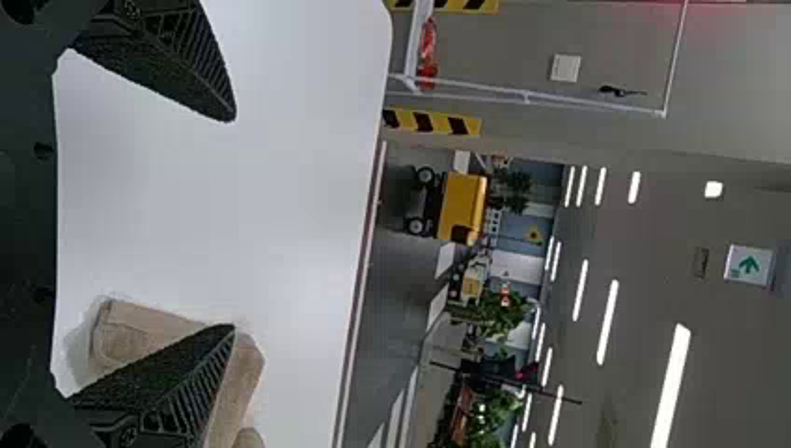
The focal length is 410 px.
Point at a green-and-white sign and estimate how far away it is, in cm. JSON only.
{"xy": [747, 266], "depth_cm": 255.2}
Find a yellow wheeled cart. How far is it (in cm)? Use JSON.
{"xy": [461, 208], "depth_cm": 413.6}
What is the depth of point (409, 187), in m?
4.189
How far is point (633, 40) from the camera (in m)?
1.885
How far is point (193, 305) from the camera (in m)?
0.359
